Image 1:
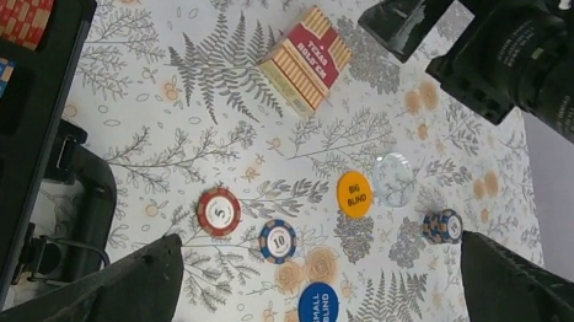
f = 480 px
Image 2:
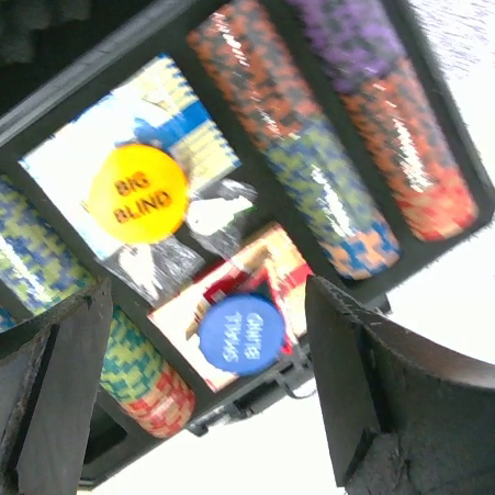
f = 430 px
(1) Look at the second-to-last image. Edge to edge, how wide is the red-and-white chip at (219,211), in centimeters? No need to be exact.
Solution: 4
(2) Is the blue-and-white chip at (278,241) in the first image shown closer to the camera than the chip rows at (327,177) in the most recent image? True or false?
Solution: False.
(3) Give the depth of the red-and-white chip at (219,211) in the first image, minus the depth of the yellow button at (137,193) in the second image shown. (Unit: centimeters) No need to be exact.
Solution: 19
